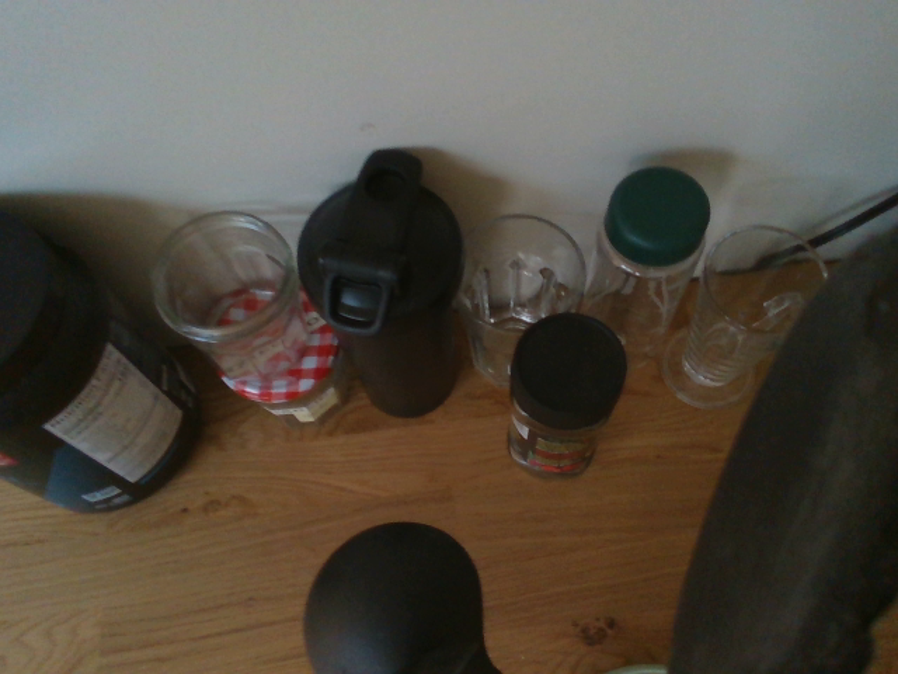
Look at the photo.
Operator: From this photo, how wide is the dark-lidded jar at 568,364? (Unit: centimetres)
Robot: 5.9 centimetres
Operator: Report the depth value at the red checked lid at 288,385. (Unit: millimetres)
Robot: 553 millimetres
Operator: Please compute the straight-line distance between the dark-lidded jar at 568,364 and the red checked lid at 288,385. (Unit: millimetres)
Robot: 187 millimetres
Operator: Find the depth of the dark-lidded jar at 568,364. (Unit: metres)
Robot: 0.484 metres
